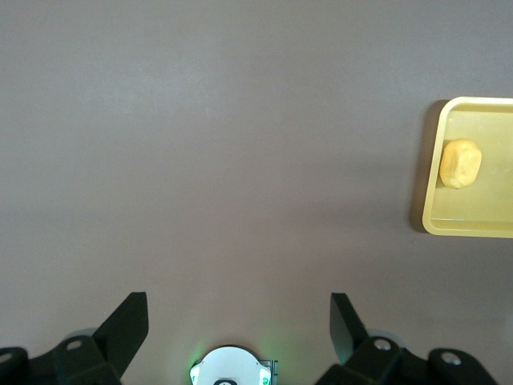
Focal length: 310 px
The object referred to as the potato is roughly 8.9 cm long.
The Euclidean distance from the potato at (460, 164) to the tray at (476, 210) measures 12.0 cm.
